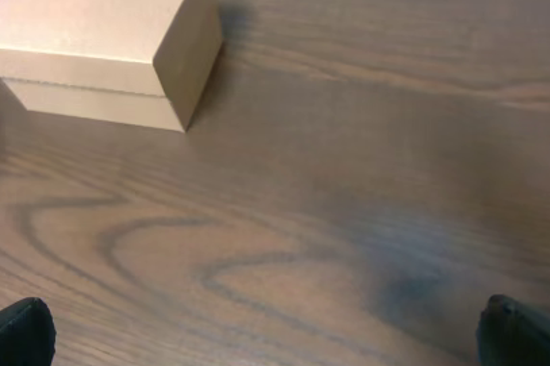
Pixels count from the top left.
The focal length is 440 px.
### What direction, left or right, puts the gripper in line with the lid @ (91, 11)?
left

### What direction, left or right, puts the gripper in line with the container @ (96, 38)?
left

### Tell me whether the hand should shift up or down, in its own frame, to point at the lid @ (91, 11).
up

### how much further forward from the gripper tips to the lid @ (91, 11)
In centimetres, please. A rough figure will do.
34 cm

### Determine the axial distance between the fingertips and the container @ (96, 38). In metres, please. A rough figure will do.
0.31 m

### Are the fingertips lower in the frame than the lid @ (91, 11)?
yes

